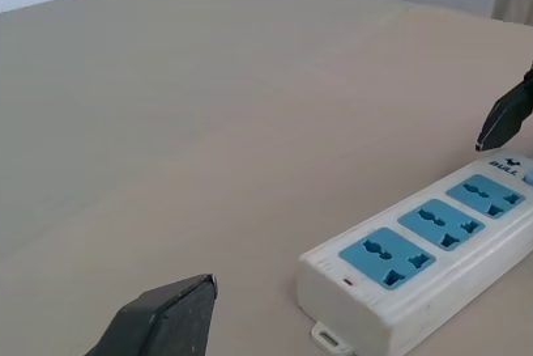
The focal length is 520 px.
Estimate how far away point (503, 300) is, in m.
0.279
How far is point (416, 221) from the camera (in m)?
0.266
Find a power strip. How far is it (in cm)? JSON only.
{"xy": [389, 279], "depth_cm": 23.7}
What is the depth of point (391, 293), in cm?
22.2
